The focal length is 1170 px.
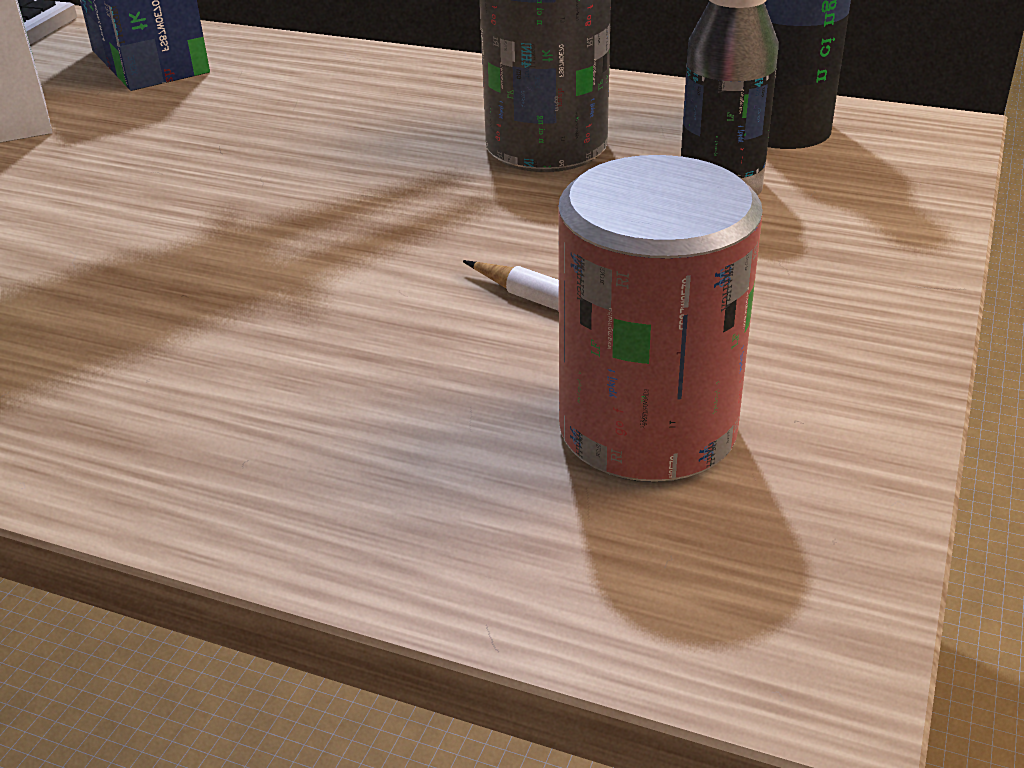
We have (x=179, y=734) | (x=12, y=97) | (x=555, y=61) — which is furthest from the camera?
(x=179, y=734)

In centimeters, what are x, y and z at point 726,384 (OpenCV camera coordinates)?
(8.1, 0.0, 44.4)

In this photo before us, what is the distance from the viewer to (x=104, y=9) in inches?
30.96

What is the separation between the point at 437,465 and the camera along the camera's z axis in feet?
1.564

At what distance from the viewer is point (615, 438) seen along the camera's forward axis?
45.1 cm

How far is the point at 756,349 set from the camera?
0.536 metres

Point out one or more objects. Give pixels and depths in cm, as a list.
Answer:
- can (654, 314): 41.3 cm

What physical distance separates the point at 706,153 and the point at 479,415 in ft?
0.743

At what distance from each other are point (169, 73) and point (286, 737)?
0.827 meters

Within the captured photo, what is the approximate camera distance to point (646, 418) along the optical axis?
0.441 m

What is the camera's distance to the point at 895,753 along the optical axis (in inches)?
14.20

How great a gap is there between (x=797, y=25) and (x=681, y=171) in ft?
0.880

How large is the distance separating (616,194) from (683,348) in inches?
2.41

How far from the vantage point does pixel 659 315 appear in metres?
0.413

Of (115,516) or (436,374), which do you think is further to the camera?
(436,374)

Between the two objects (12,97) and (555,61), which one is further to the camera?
(12,97)

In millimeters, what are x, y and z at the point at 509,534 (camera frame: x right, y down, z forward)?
(-1, 57, 443)

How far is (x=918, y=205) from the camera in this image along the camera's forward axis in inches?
25.28
